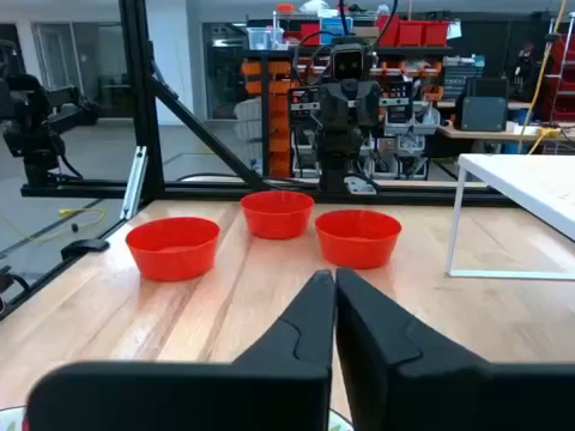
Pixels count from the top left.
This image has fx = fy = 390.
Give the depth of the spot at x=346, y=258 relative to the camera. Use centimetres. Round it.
53 centimetres
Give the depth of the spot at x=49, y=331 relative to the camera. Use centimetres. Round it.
41 centimetres
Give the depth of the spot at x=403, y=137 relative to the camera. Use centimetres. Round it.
219 centimetres
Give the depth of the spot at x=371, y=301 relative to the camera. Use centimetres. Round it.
8 centimetres
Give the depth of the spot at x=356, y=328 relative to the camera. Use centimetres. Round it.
8 centimetres
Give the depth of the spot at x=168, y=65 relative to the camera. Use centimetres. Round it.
423 centimetres
